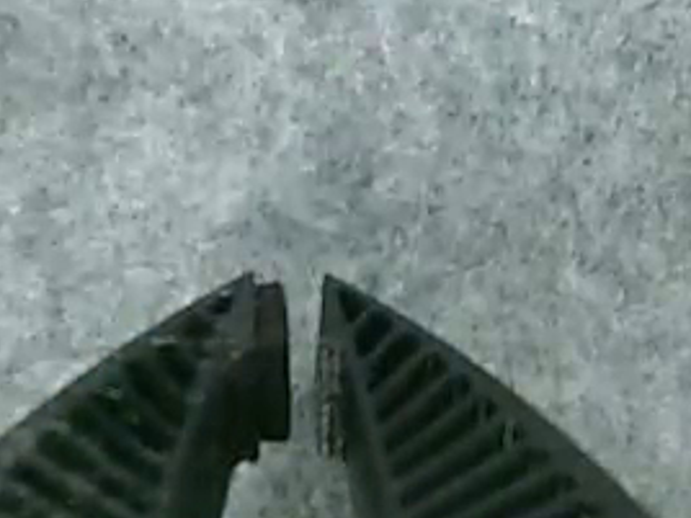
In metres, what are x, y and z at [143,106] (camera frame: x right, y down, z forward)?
(-0.024, -0.018, 0.135)

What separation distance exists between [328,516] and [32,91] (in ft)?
0.198

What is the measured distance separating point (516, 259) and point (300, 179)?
0.094 feet

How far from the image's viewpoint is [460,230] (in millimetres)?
143

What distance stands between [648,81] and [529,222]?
24mm

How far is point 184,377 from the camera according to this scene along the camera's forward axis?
11.8cm

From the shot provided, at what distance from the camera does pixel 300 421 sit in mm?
140

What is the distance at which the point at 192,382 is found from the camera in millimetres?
116

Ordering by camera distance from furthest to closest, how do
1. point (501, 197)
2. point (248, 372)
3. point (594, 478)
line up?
point (501, 197)
point (248, 372)
point (594, 478)

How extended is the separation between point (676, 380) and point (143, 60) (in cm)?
7.7

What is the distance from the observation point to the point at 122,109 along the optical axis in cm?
13.5

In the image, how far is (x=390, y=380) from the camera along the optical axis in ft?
0.385

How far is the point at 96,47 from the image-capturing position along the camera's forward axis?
0.134m

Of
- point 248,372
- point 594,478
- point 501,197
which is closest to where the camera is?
point 594,478

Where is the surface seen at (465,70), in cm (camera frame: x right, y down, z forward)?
(1.5, -2.3, 14.1)

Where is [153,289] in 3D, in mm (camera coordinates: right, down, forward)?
(-22, 4, 137)

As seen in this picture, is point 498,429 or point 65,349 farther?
point 65,349

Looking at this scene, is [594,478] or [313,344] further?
[313,344]

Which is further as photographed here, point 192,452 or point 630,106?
point 630,106

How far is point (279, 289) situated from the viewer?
0.434 feet

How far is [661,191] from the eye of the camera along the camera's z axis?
0.147 m

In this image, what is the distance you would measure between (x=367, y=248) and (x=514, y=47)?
3.1 centimetres
